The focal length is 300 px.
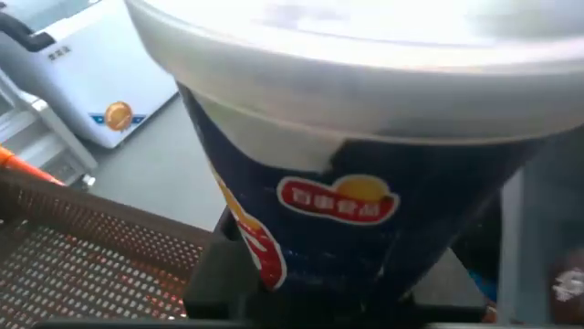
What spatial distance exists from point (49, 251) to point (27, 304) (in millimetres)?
64

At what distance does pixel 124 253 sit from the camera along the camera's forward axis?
370 mm

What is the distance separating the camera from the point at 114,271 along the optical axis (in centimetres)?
36.0

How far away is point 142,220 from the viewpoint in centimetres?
33.5

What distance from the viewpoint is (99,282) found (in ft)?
1.160

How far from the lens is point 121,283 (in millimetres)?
351

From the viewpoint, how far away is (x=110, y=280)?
13.97 inches

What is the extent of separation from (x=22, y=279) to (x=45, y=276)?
0.027m

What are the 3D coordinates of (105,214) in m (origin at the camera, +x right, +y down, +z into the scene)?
(-0.216, 0.052, 0.347)

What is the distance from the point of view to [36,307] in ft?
1.113

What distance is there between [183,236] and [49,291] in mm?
183

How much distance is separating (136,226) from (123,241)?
39mm

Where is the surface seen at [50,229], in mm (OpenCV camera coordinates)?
(-324, 80, 401)

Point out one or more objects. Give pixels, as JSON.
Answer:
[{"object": "can", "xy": [365, 228]}]

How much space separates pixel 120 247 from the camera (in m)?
0.366
